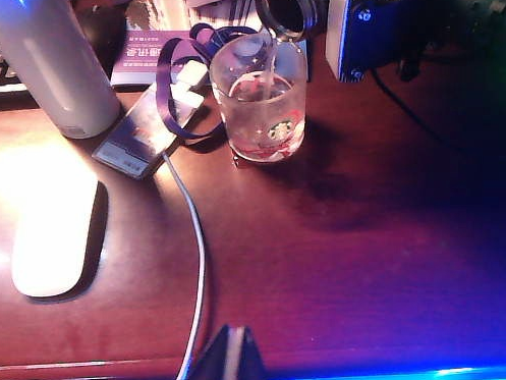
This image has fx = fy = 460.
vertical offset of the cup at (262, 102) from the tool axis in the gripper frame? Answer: Down: 59 millimeters
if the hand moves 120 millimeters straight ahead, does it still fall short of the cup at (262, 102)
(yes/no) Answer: Yes
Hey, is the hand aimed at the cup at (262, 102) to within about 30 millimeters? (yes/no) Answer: No
